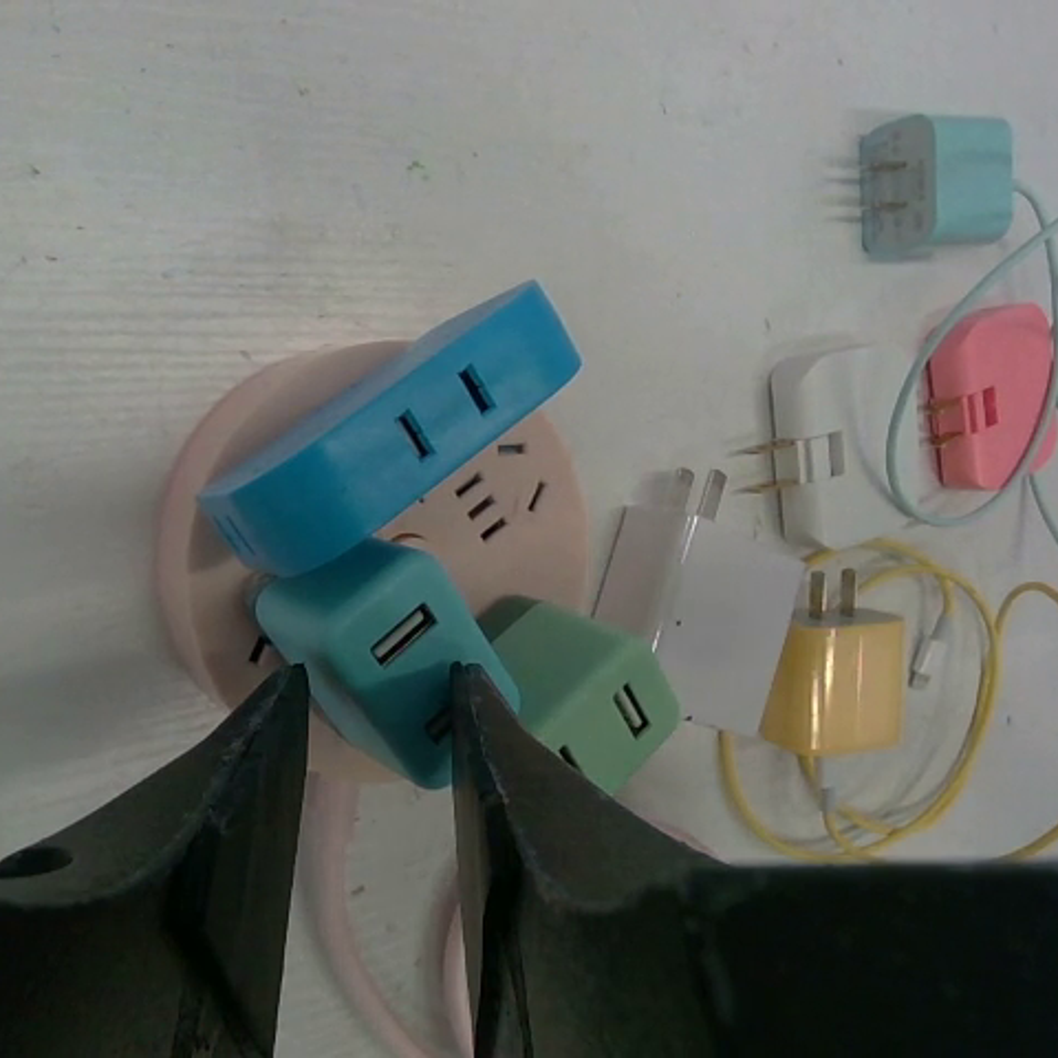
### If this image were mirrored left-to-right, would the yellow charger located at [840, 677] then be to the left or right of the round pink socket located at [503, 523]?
Left

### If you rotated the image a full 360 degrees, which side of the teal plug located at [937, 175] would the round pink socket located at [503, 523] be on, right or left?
Left

